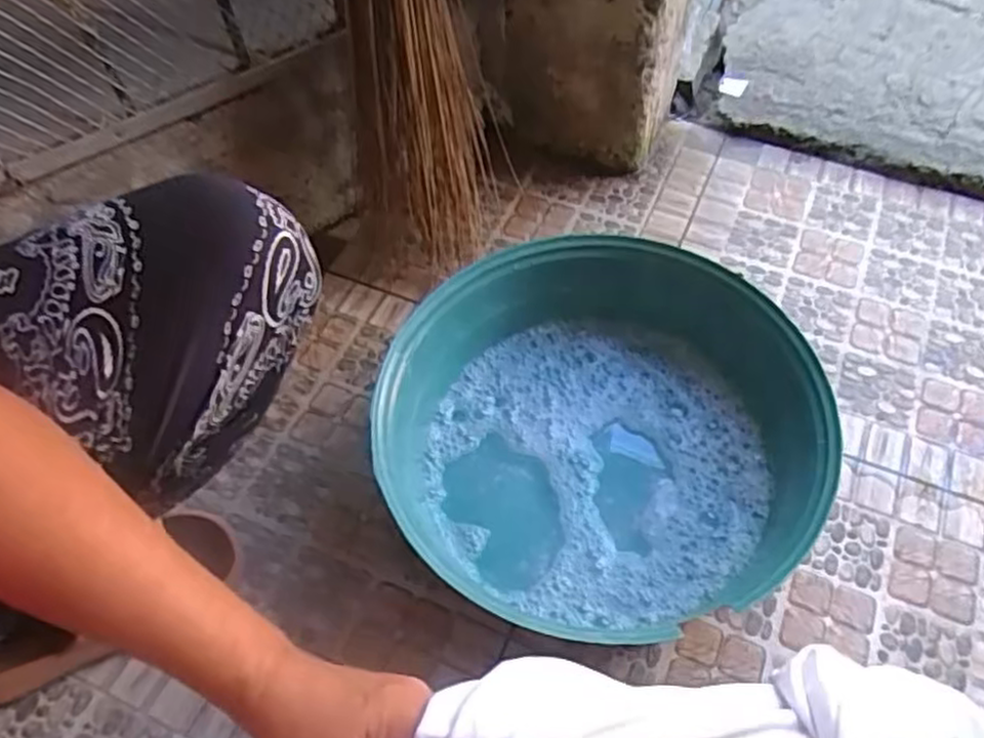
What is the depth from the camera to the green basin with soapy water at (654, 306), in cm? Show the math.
Edges: (369, 439), (841, 439)
Actual span across the line of sight ≈ 41.3 cm
Apparent span = 841 - 369 = 472 px
Focal length ≈ 740 px
Depth = focal length · actual span / apparent span = 740 · 41.3 / 472 = 64.7 cm
